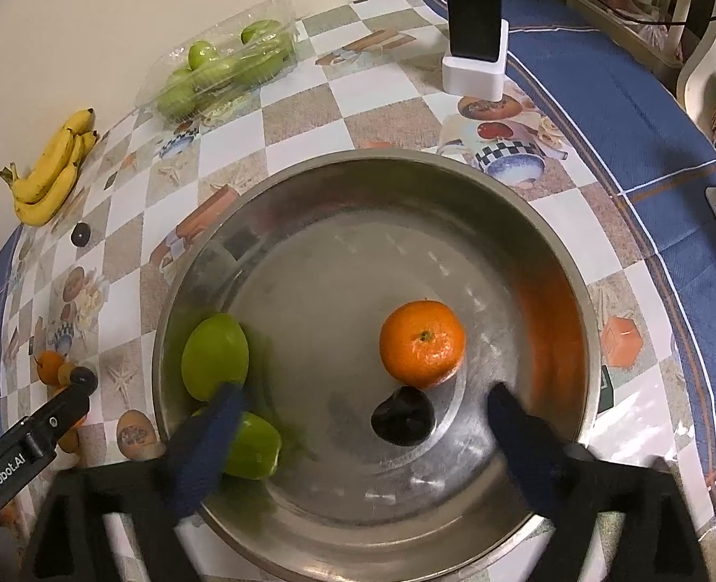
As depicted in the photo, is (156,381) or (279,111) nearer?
(156,381)

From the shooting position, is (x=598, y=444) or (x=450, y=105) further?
(x=450, y=105)

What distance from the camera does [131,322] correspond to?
220 millimetres

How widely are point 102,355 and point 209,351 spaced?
158mm

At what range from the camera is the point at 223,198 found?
0.233 meters

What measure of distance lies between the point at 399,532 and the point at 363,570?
0.094 ft

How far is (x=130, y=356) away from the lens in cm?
21.1

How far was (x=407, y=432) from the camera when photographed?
0.134m

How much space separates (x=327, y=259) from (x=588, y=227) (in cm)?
16.4

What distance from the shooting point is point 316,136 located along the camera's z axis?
9.19 inches

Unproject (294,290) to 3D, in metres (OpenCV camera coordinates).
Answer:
(-0.038, 0.000, 0.193)

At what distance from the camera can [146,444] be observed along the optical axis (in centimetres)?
18.3

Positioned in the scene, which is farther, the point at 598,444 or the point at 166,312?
the point at 166,312

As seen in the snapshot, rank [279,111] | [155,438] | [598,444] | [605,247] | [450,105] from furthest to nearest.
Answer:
[279,111]
[450,105]
[155,438]
[605,247]
[598,444]

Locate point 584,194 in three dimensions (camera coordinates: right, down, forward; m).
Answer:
(0.148, -0.064, 0.170)

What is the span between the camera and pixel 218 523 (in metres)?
0.126

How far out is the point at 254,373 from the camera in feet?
0.597

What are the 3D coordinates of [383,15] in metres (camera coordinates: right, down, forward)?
(0.029, -0.330, 0.288)

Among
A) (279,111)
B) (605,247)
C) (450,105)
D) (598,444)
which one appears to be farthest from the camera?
(279,111)

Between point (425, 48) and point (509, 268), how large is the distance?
24.1cm

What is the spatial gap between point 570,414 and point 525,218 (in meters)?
0.096

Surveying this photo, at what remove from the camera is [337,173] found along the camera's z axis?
182mm

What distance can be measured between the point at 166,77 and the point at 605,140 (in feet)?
1.481
